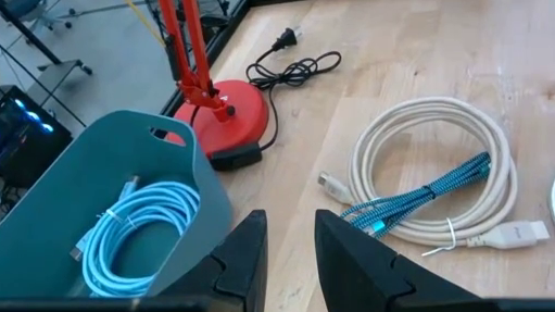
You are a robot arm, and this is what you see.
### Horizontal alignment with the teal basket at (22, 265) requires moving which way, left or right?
The answer is left.

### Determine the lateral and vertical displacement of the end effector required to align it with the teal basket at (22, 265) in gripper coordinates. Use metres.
You'd move 0.268 metres left and 0.184 metres down.

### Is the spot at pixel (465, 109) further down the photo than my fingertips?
No.

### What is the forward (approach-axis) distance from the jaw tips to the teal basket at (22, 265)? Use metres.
About 0.223 metres.

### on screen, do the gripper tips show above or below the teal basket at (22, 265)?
In the picture, the gripper tips are above the teal basket at (22, 265).

